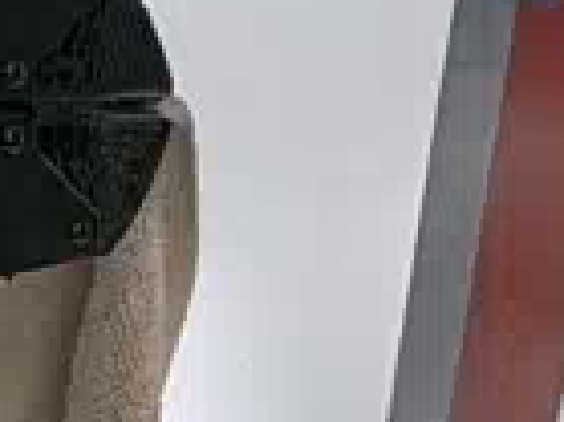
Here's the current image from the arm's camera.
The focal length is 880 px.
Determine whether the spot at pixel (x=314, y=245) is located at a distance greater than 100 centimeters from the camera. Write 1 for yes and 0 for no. 0
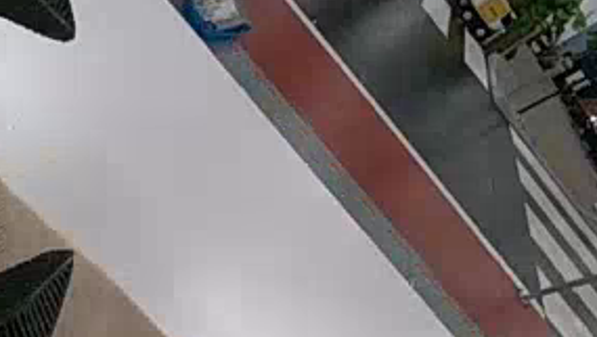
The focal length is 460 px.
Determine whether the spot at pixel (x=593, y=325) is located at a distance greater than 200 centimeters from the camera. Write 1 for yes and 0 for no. 1
